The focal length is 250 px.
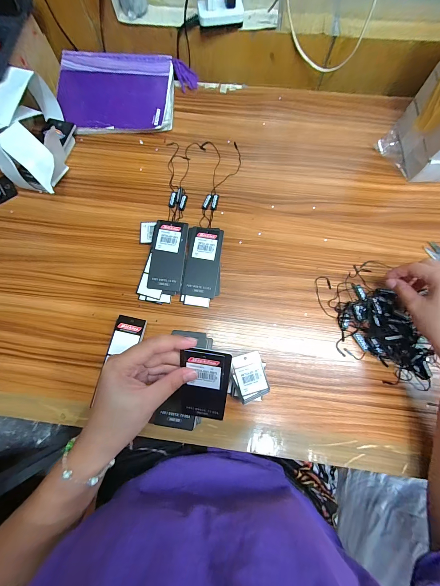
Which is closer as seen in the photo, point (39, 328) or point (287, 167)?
point (39, 328)

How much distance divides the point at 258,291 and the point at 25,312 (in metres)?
0.346

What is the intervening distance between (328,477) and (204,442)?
0.230m

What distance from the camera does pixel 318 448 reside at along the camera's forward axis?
1.063ft

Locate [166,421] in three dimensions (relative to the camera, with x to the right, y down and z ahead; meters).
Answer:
(-0.064, 0.154, 0.307)

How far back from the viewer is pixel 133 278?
15.26 inches

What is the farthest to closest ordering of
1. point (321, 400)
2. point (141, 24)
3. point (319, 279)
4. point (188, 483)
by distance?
point (141, 24) > point (319, 279) > point (321, 400) > point (188, 483)

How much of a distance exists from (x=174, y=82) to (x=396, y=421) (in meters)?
0.658

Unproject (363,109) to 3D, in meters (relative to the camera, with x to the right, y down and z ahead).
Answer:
(0.257, -0.328, 0.455)

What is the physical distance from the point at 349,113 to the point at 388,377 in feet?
1.481

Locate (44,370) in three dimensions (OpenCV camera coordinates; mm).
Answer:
(-244, 107, 355)

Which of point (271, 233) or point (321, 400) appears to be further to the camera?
point (271, 233)

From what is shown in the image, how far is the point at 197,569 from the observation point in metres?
0.197

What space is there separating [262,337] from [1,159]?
0.457 m

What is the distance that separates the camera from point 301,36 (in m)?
0.414

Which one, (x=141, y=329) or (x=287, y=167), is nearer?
(x=141, y=329)

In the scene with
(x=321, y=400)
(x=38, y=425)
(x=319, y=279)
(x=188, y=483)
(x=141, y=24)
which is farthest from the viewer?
(x=38, y=425)

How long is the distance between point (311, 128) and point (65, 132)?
42.9cm

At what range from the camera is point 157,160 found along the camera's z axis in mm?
440

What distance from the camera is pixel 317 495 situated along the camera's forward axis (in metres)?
0.387

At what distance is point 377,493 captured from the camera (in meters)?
0.740

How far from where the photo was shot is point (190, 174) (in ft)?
1.410

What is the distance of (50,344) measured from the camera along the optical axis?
1.186 feet
